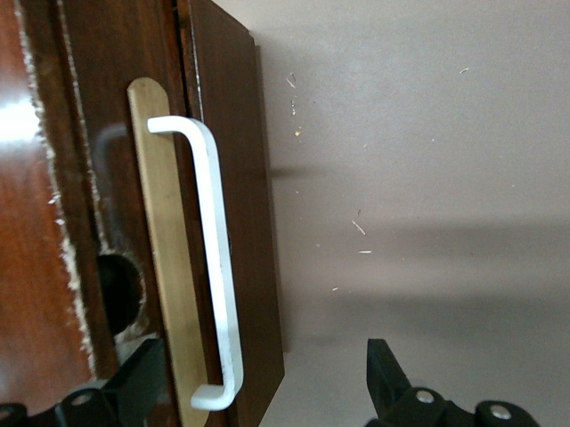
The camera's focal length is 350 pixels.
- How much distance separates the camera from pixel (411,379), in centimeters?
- 32.3 centimeters.
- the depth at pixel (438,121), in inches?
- 10.8 inches.
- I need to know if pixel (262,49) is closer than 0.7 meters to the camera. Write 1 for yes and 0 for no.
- 1
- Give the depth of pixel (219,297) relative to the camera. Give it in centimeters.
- 18.1 centimeters.
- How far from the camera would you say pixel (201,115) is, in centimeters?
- 21.4 centimeters.
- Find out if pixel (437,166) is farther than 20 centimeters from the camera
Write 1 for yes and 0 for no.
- 1
